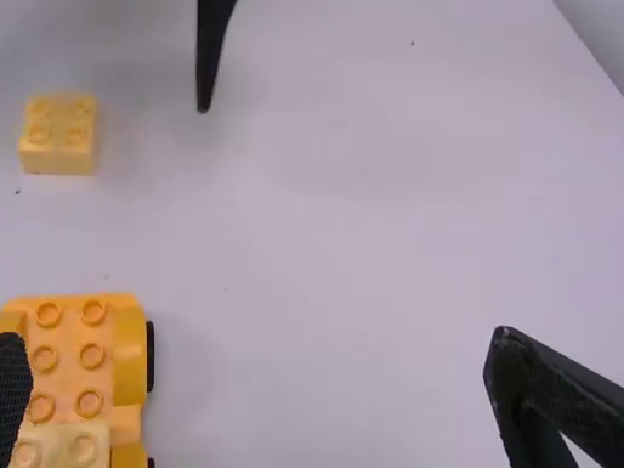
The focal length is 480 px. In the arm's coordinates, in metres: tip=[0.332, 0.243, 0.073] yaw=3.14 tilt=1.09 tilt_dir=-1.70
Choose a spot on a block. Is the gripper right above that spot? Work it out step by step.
Block: at (58, 145)
Going straight down, the gripper lands at: (191, 436)
Offset right in the image ≈ -0.071 m
Offset up in the image ≈ 0.115 m
Image right, in the arm's axes = (cos(yaw), sin(yaw)) = (cos(3.14), sin(3.14)) = (-1.000, 0.002)
Image up, in the arm's axes = (-sin(yaw), cos(yaw)) = (-0.002, -1.000)
Move = offset right × image right + offset up × image up = -0.071 × (-1.000, 0.002) + 0.115 × (-0.002, -1.000) = (0.071, -0.115) m
New position = tip + move = (0.332, 0.243) + (0.071, -0.115) = (0.403, 0.128) m
Distance to move = √(0.071² + (-0.115)²) = 0.135 m
Lined up (within 0.02 m)? 0.135 ≥ 0.02, so no
